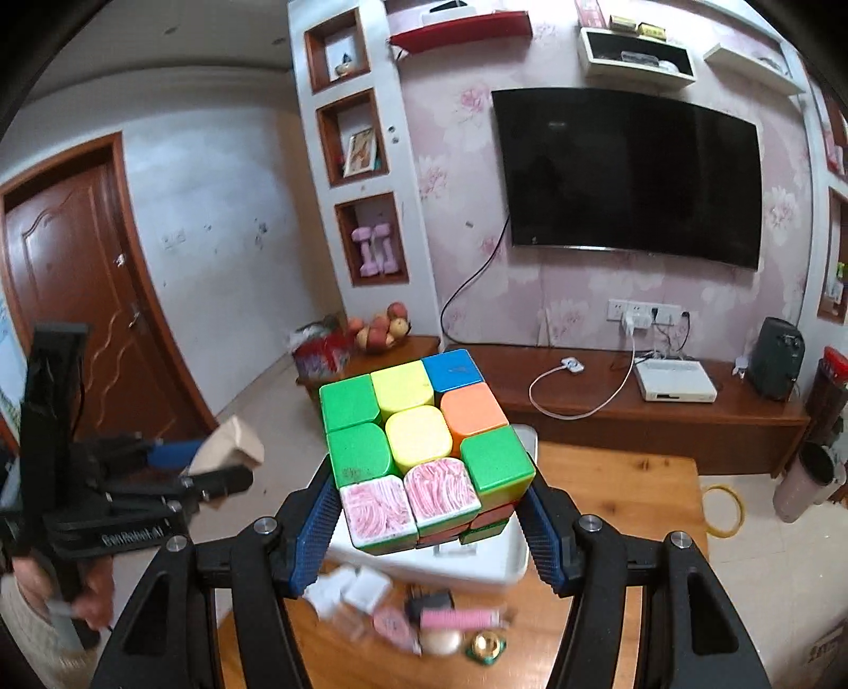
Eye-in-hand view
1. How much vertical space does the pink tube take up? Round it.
Its top is 5 centimeters up.
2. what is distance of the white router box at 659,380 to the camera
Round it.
Its depth is about 98 centimeters.
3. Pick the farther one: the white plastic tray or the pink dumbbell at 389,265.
My answer is the pink dumbbell.
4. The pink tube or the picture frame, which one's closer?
The pink tube, I think.
